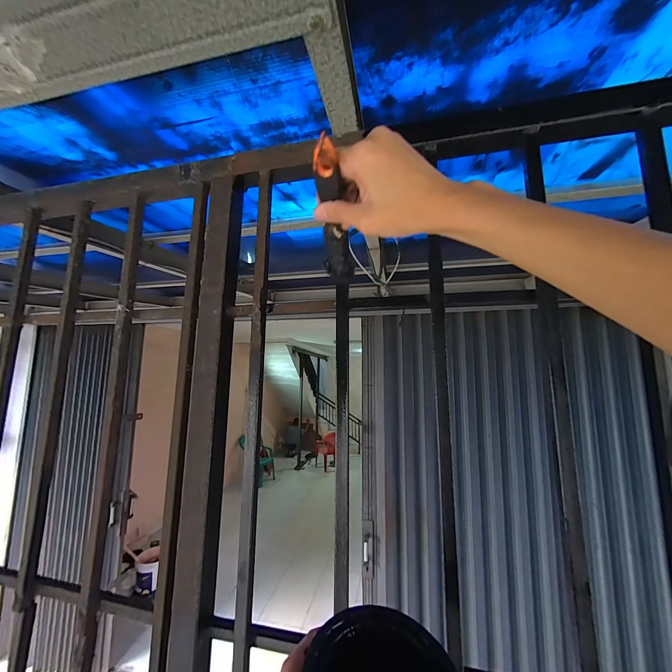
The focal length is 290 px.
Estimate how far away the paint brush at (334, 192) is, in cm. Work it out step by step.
Edge pixels: (324, 134), (345, 283)
True span across the view ≈ 14.8 cm
Span in pixels = √((345 - 324)² + (283 - 134)²) = 150 px
Depth = focal length × true span / span in pixels = 290 × 14.8 / 150 = 28.6 cm
